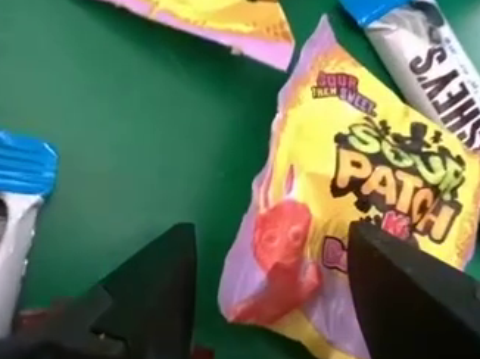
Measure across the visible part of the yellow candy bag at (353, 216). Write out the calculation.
True span ≈ 6.5 cm
Endpoints: (293, 337), (408, 107)
Span in pixels = √((408 − 293)² + (337 − 107)²) = 257 px
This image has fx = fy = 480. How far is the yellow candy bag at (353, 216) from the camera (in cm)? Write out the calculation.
Distance from the camera = focal length × true span / span in pixels = 480 × 6.5 / 257 = 12.1 cm
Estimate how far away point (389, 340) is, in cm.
8.4
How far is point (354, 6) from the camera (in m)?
0.143
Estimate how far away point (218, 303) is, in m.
0.101
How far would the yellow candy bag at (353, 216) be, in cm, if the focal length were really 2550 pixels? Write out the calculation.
Distance from the camera = focal length × true span / span in pixels = 2550 × 6.5 / 257 = 64.5 cm
